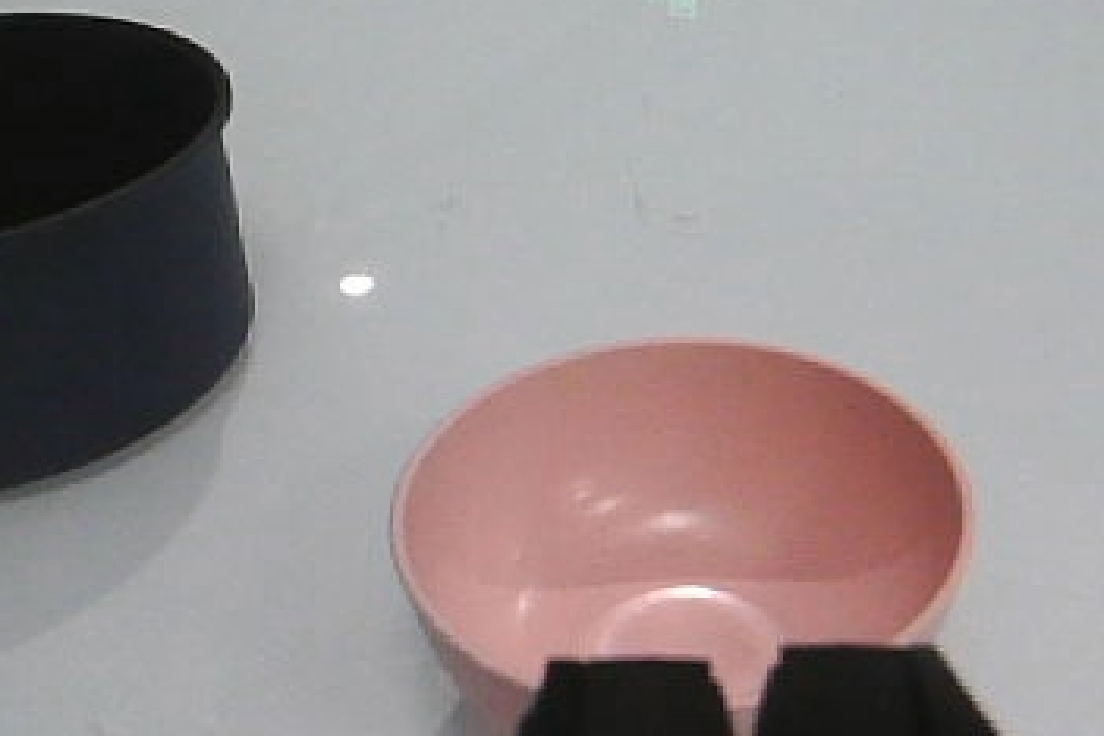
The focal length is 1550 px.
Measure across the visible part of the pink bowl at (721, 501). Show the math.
Actual size: about 13.3 cm
Opposite edges: (394, 539), (969, 524)
Size in pixels = sqrt((969 - 394)^2 + (539 - 524)^2) = 575 px
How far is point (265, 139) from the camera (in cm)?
65.3
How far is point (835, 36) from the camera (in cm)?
75.4
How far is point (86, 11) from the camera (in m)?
0.78
